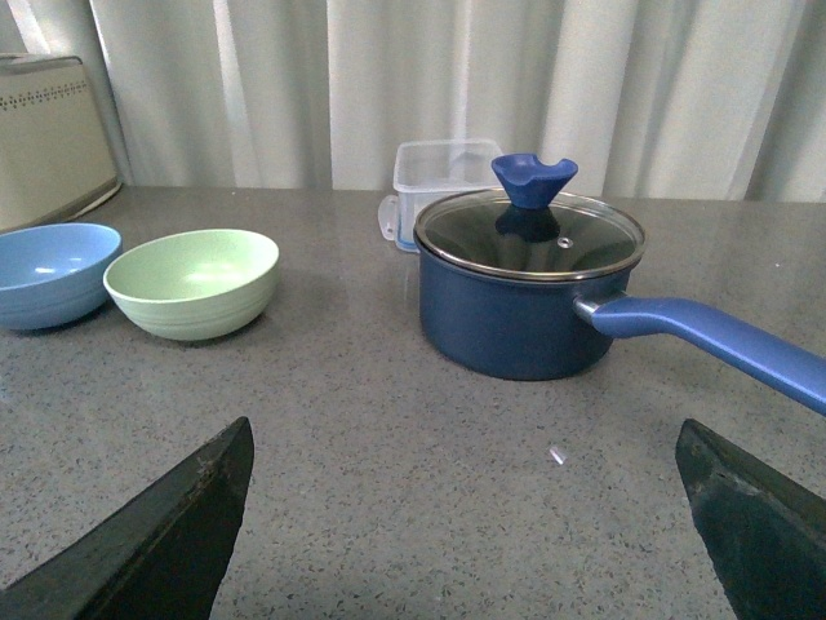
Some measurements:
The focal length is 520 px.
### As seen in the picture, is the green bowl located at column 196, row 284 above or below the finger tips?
above

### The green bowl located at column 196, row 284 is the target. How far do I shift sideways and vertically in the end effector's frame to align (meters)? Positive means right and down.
[-0.211, 0.144]

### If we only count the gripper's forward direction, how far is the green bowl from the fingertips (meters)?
0.351

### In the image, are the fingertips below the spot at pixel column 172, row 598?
no

